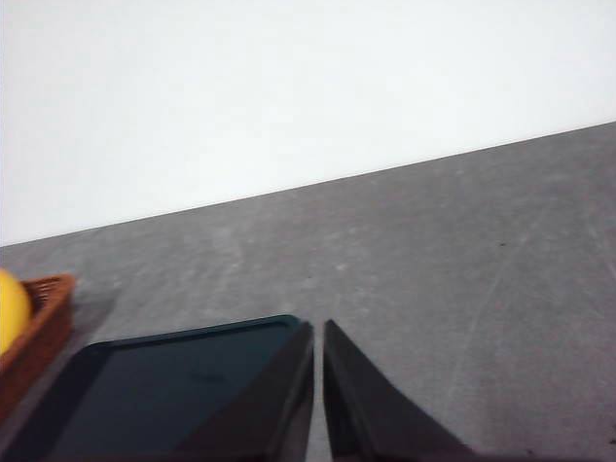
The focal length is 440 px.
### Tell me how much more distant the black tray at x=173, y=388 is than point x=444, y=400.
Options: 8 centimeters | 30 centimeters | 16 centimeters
8 centimeters

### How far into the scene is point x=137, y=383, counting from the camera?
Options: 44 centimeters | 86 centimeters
44 centimeters

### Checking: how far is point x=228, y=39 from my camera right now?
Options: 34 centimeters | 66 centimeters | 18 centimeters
66 centimeters

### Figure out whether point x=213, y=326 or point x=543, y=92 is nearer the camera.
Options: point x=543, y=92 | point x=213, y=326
point x=213, y=326

